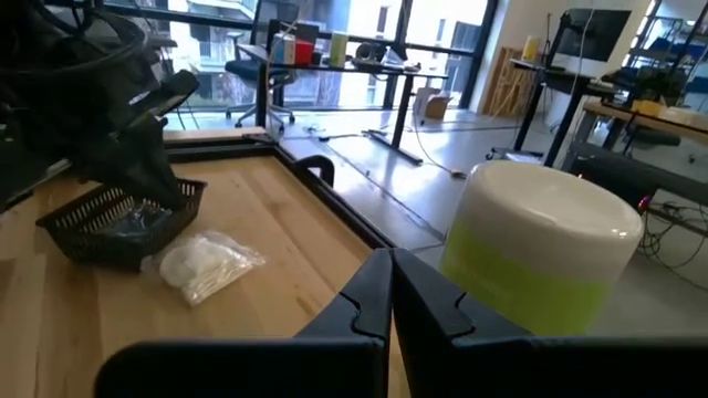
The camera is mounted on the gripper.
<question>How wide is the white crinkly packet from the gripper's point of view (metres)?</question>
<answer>approximately 0.096 m</answer>
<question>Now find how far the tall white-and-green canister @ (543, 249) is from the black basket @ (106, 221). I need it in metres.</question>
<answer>approximately 0.486 m</answer>
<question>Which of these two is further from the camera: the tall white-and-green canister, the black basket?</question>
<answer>the black basket</answer>
